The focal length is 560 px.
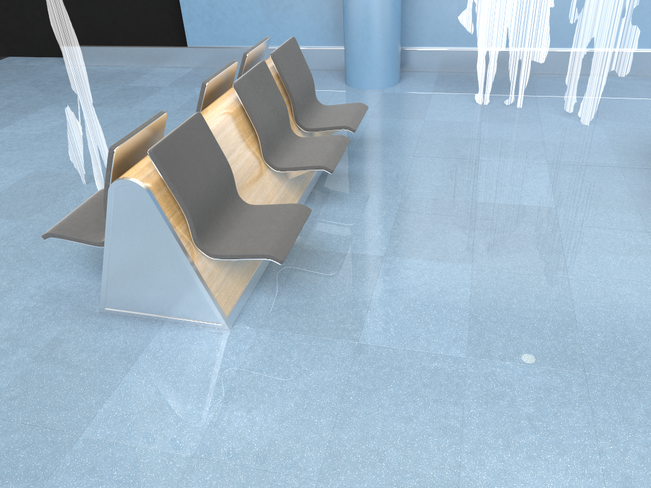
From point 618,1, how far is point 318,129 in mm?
2443

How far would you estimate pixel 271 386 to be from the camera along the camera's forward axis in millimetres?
2431

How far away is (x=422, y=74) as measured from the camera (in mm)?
6201

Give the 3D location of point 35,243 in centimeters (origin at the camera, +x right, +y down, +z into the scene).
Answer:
(-183, -1, 356)

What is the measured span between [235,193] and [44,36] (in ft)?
20.6

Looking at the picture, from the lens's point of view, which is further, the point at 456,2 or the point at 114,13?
the point at 114,13

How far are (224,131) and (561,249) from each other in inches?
79.0

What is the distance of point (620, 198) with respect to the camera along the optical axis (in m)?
3.65

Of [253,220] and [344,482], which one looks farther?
[253,220]

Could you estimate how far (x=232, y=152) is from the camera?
123 inches

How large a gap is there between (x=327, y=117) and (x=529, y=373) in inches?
94.2

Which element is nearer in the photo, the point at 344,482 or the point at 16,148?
the point at 344,482

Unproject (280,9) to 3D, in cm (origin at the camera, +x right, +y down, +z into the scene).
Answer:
(-51, -264, 634)

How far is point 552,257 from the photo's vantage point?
314 cm

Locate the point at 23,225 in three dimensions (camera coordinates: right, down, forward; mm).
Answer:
(-2015, -121, 3758)

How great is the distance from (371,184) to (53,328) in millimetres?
2231

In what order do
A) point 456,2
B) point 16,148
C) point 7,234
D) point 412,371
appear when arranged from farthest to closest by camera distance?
point 456,2 > point 16,148 > point 7,234 > point 412,371

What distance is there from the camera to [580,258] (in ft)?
10.2

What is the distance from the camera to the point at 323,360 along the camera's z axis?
2548 millimetres

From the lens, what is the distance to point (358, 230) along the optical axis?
3481 millimetres

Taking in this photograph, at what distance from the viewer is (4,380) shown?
8.35 ft

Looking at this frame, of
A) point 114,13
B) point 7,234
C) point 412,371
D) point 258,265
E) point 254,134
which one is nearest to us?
point 412,371

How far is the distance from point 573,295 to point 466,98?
309 centimetres
